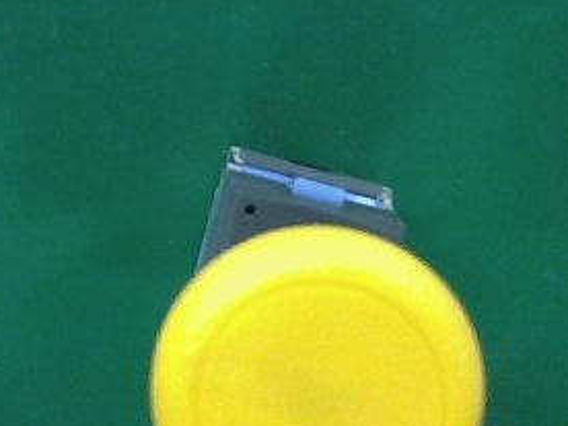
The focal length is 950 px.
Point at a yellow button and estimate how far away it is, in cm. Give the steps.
Position in the image: (320, 392)
Edges: (151, 389), (484, 389)
Apparent size = 484 - 151 = 333 px
Physical size ~ 4.8 cm
Distance = focal length * physical size / apparent size = 950 * 4.8 / 333 = 13.7 cm
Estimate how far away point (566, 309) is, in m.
0.177
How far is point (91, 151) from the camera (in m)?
0.178
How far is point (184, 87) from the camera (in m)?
0.176
